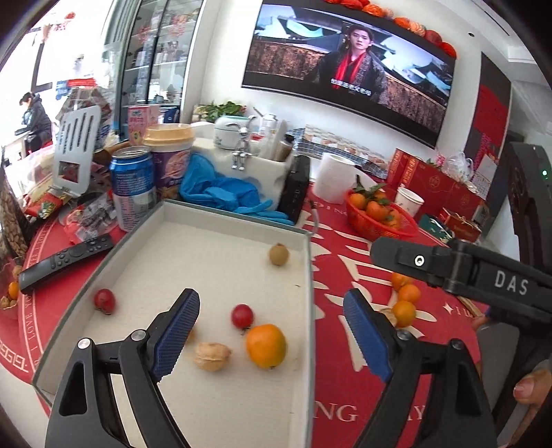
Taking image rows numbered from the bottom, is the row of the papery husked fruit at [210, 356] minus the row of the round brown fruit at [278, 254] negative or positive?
negative
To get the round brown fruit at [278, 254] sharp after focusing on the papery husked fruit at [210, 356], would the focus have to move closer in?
no
